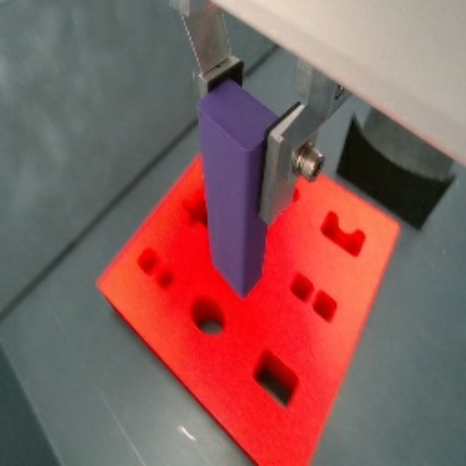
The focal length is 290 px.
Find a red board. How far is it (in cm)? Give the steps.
Position in the image: (272, 372)
Edges: (120, 252), (355, 346)
Apparent size = √((355 - 120)² + (346 - 252)²) = 253 px
Physical size ≈ 24.3 cm
Distance from the camera = focal length × physical size / apparent size = 290 × 24.3 / 253 = 27.9 cm
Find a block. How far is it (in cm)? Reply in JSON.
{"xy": [233, 126], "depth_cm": 11.9}
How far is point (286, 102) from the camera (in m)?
0.471
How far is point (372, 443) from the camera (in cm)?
26.5
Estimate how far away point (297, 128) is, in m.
0.112
